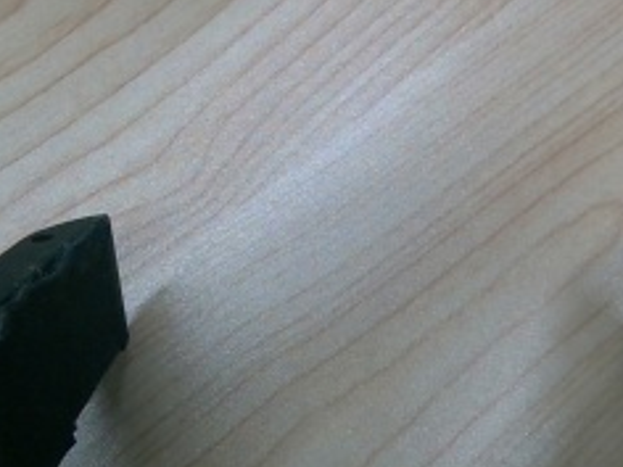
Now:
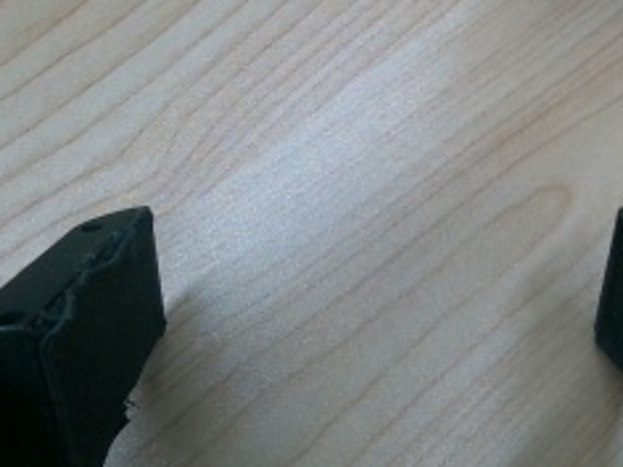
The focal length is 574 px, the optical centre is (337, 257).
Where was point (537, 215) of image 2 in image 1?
[592, 232]
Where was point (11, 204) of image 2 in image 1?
[43, 209]
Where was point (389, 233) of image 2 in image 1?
[438, 249]
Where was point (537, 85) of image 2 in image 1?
[591, 93]
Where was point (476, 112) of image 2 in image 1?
[528, 120]
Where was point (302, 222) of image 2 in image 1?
[346, 235]
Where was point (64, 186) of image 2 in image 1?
[98, 191]
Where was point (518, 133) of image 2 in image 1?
[572, 144]
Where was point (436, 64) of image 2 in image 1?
[486, 69]
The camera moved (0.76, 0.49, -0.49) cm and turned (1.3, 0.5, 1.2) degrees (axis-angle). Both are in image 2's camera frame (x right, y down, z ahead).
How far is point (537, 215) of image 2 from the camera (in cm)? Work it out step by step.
Same point in image 1: (592, 232)
Lens distortion: small
With the camera's turn undone = (592, 232) rotated by (-1.3, -0.5, -1.2) degrees = (585, 240)
Parallax in x = 585 - 537 = 48 px
Pixels from centre = 585 - 337 = 248 px
Depth = (focal length × move right - pixels from centre × move ahead) / parallax = (574 × 0.76 - 248 × (-0.49)) / 48 = (436.24 - (-121.52)) / 48 = 557.76 / 48 = 11.6 cm
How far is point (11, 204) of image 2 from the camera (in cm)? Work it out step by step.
Same point in image 1: (43, 209)
Lens distortion: small
With the camera's turn undone = (43, 209) rotated by (-1.3, -0.5, -1.2) degrees = (36, 228)
Parallax in x = 36 - 11 = 25 px
Pixels from centre = 36 - 337 = -301 px
Depth = (focal length × move right - pixels from centre × move ahead) / parallax = (574 × 0.76 - (-301) × (-0.49)) / 25 = (436.24 - 147.49) / 25 = 288.75 / 25 = 11.6 cm
